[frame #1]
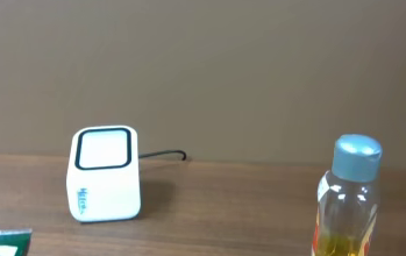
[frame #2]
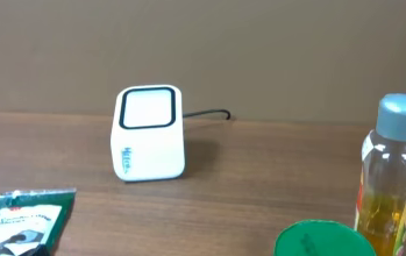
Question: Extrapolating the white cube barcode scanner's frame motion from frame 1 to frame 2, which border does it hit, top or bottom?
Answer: top

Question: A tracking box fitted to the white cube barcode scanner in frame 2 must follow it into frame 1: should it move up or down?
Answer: down

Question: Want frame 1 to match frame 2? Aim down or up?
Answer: down

